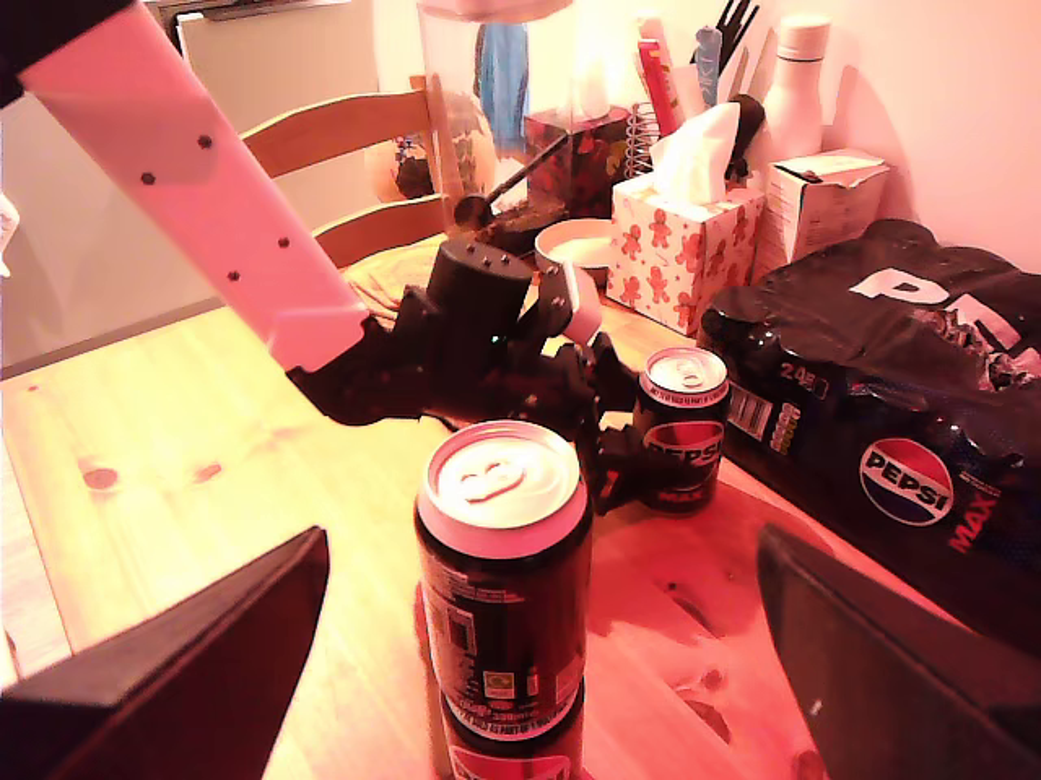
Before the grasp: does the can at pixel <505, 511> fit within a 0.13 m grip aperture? yes
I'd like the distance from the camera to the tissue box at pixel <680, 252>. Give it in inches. 27.3 in
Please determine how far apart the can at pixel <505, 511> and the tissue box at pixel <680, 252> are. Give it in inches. 19.9 in
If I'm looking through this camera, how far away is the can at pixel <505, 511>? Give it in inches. 9.6 in
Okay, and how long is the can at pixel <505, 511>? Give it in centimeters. 13.1 cm
